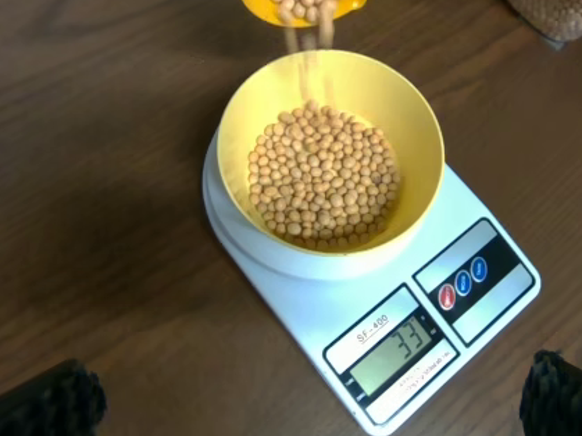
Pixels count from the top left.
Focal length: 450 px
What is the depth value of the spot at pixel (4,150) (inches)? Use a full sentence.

In camera coordinates, the spot at pixel (4,150) has a depth of 12.6 inches.

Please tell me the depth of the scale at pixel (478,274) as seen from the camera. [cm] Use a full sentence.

Looking through the camera, the scale at pixel (478,274) is about 28.3 centimeters away.

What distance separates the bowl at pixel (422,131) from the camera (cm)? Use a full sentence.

From the lens, the bowl at pixel (422,131) is about 25.3 centimeters away.

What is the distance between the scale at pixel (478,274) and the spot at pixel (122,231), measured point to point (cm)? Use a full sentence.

A straight line from the scale at pixel (478,274) to the spot at pixel (122,231) would be 23.3 centimeters long.

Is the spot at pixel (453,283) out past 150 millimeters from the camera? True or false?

true

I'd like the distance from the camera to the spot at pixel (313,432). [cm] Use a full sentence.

The camera is separated from the spot at pixel (313,432) by 26.5 centimeters.

